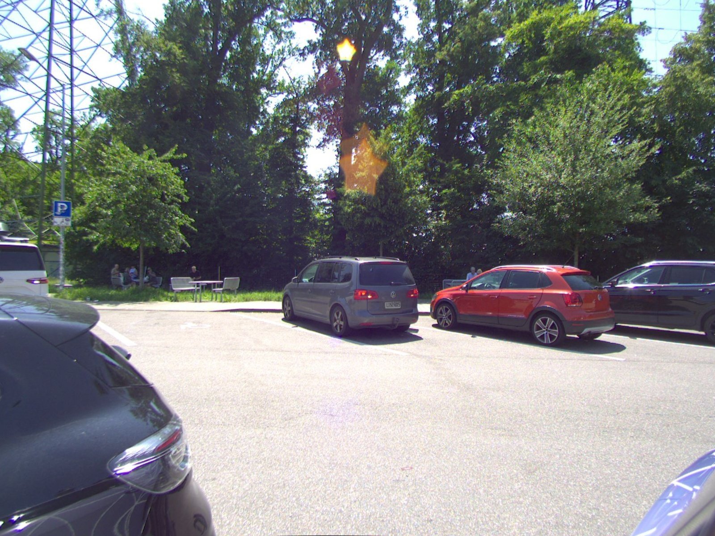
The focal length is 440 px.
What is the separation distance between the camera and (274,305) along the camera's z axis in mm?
13783

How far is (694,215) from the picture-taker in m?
22.7

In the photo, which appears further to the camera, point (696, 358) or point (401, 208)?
point (401, 208)

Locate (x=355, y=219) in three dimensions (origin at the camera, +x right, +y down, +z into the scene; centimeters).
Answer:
(-13, -199, 1877)

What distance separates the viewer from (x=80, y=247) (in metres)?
29.4

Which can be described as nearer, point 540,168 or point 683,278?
point 683,278

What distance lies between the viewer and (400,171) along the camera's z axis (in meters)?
19.2

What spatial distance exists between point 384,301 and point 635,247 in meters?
16.7

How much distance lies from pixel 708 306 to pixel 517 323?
11.9 feet

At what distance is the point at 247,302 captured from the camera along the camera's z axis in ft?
49.0

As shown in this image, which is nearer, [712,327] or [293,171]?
[712,327]

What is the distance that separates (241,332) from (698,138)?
28.5 m

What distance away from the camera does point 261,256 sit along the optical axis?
93.7 feet

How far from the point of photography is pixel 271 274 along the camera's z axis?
29843 millimetres

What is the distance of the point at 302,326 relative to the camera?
405 inches

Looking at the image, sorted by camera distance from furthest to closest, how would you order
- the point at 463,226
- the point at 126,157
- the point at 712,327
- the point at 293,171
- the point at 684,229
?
the point at 293,171 → the point at 463,226 → the point at 684,229 → the point at 126,157 → the point at 712,327

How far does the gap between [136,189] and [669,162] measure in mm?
24492

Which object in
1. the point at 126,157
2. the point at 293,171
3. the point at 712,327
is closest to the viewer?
the point at 712,327

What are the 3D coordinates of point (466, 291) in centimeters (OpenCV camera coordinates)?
(241, 49, 1010)

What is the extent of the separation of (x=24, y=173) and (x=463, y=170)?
54512 mm

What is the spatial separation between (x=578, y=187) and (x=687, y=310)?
874 centimetres

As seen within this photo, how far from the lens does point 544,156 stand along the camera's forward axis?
18582 millimetres

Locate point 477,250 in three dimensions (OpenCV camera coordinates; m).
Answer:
(6.64, -0.92, 25.24)
